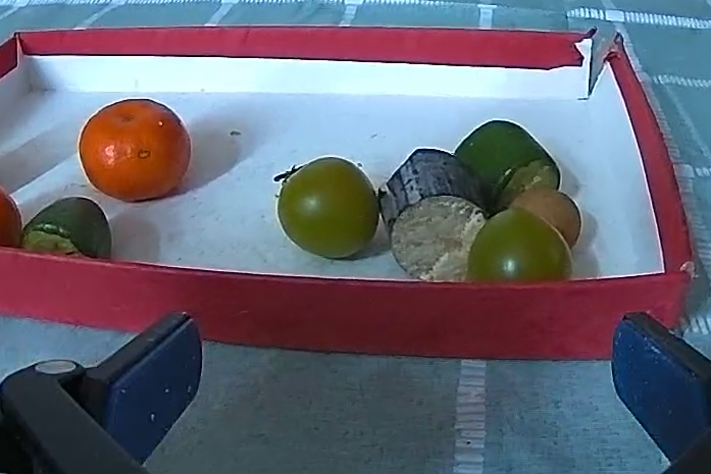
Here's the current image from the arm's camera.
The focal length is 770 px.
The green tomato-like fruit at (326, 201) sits 25.4 centimetres from the camera.
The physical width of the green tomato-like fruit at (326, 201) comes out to 3.4 centimetres.
